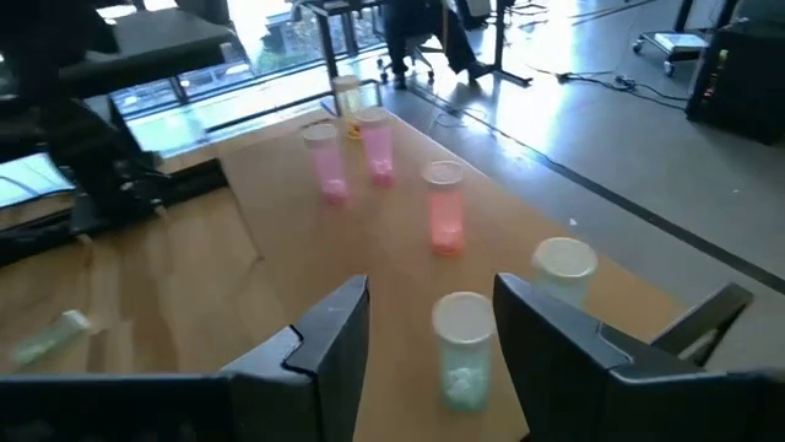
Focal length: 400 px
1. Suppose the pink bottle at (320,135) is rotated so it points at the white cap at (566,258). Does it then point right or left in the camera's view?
right
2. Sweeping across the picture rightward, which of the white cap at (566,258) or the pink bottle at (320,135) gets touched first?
the pink bottle
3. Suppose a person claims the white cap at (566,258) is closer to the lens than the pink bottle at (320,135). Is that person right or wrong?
right
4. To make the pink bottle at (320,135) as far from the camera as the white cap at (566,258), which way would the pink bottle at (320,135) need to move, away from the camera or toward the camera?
toward the camera
